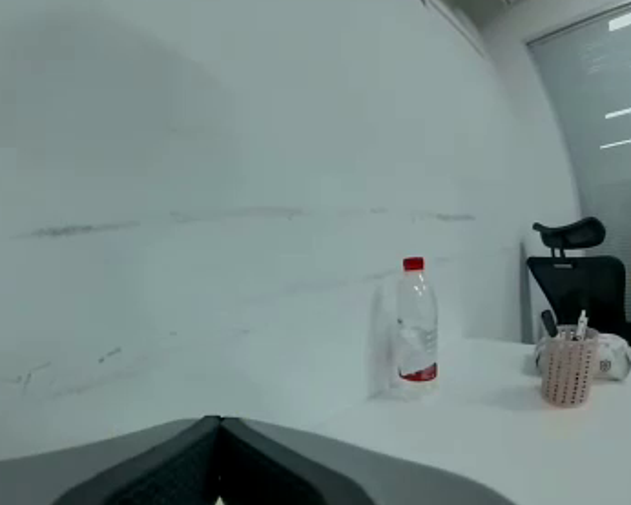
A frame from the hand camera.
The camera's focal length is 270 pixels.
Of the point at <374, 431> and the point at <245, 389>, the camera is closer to the point at <245, 389>.
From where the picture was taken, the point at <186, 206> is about 11 inches away.
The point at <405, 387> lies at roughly 17 inches from the camera.
